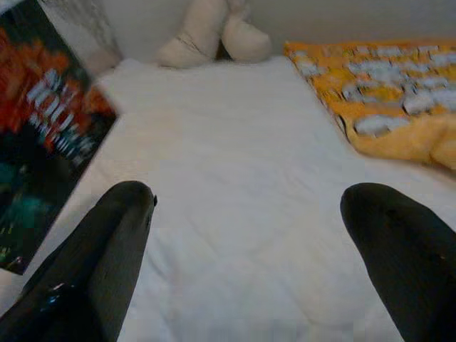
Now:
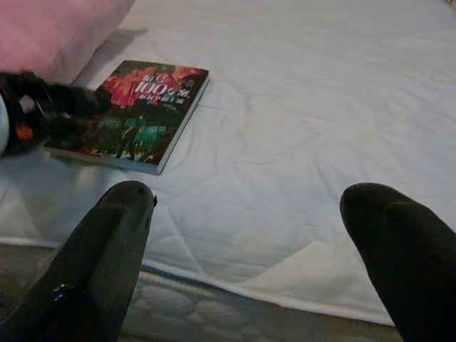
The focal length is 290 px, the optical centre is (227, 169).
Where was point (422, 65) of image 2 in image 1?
[271, 139]
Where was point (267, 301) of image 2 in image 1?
out of view
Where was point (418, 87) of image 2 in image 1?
[260, 158]
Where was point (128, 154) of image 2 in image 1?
out of view
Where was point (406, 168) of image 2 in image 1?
[216, 233]
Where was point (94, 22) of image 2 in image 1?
out of view
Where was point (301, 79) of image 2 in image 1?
[159, 162]
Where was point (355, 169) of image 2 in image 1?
[168, 239]
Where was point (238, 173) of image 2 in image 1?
hidden
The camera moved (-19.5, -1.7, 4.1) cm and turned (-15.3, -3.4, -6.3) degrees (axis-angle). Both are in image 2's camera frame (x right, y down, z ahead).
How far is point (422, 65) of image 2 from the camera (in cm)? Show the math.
In image 1: (271, 139)
Lens distortion: small
Corrected for the turn = (271, 139) rotated by (15.3, 3.4, 6.3) degrees = (300, 62)
Shift in x = 300 - 422 = -122 px
Pixels from centre = 300 - 227 = 73 px
Depth = (focal length * move right - pixels from centre * move ahead) / shift = (290 * (-19.5) - 73 * 4.1) / (-122) = (-5655 - 299.3) / (-122) = -5954.3 / (-122) = 48.8 cm
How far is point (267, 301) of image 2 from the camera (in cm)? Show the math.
In image 1: out of view, so can't triangulate
Depth ~ 29.1 cm
